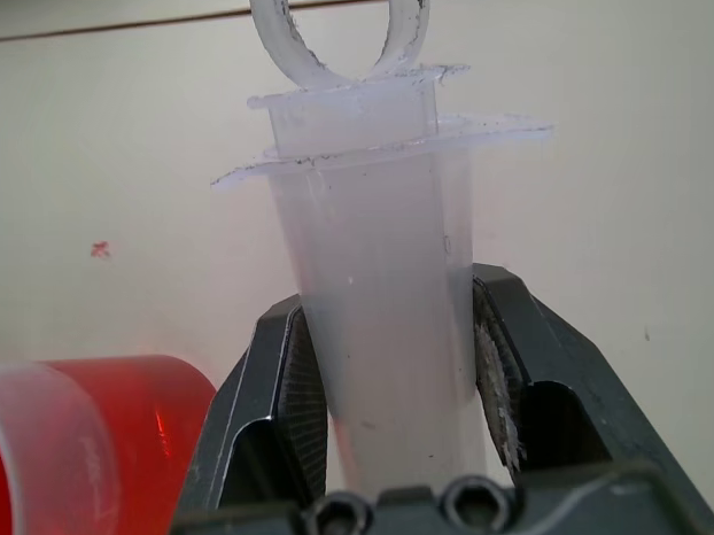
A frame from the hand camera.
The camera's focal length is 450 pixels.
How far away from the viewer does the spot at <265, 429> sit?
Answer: 6.0 centimetres, roughly.
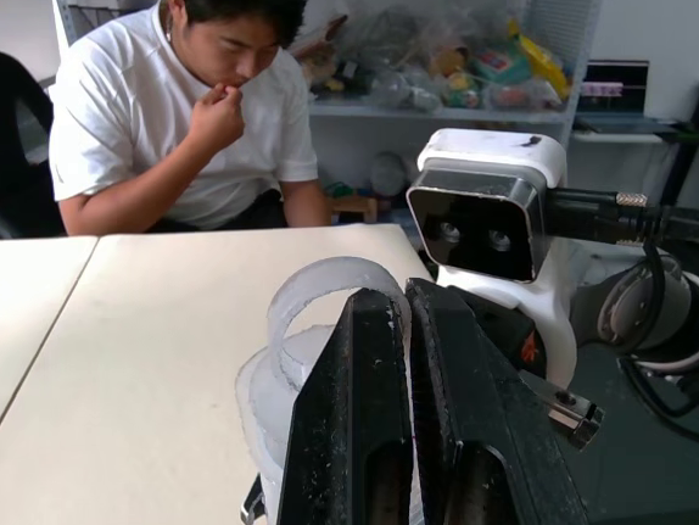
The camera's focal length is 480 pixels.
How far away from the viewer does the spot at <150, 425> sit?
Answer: 34.5 centimetres, roughly.
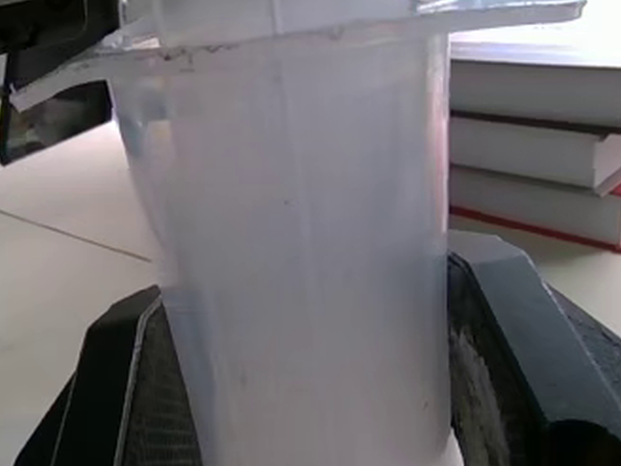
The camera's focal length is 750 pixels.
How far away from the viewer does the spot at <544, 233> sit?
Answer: 45.8 centimetres, roughly.
